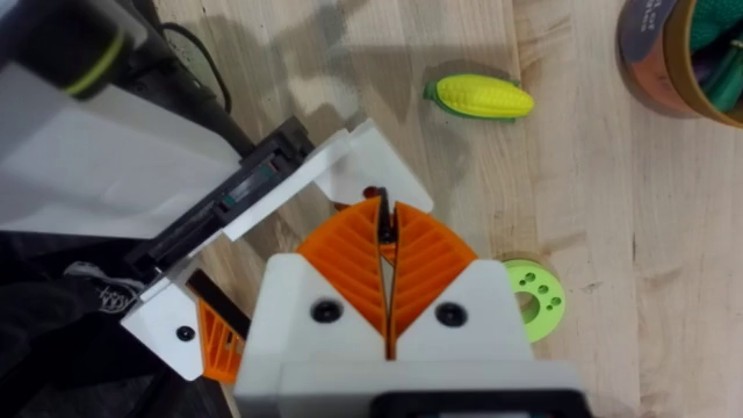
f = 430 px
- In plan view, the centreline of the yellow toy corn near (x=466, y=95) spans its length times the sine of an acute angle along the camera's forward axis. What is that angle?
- 5 deg
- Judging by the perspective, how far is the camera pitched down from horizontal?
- 72 deg
